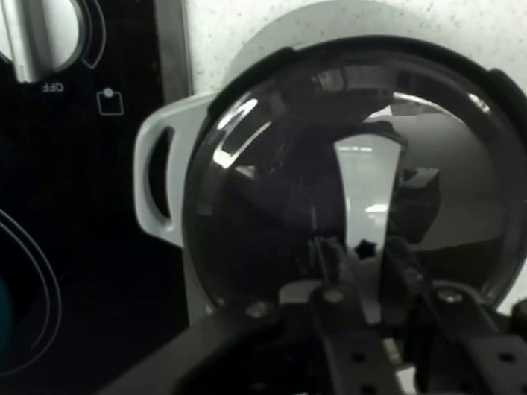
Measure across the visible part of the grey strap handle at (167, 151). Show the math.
Actual size ≈ 4.7 cm
Opposite edges: (150, 234), (178, 100)
Size in the image = sqrt((178 - 150)^2 + (234 - 100)^2) = 137 px
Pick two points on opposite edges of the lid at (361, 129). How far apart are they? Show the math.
Actual size ≈ 6.3 cm
Opposite edges: (361, 39), (362, 258)
Size in the image = sqrt((362 - 361)^2 + (258 - 39)^2) = 219 px
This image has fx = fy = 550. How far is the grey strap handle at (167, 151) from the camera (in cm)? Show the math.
Distance from the camera = focal length * actual size / size in the image = 550 * 4.7 / 137 = 18.9 cm
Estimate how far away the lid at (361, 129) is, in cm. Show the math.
Distance from the camera = focal length * actual size / size in the image = 550 * 6.3 / 219 = 15.8 cm
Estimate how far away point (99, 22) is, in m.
0.224
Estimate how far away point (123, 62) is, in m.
0.232
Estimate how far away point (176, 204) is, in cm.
18.6
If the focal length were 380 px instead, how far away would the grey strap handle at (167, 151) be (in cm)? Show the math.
Distance from the camera = focal length * actual size / size in the image = 380 * 4.7 / 137 = 13.0 cm
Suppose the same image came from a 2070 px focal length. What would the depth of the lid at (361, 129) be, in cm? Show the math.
Distance from the camera = focal length * actual size / size in the image = 2070 * 6.3 / 219 = 59.5 cm
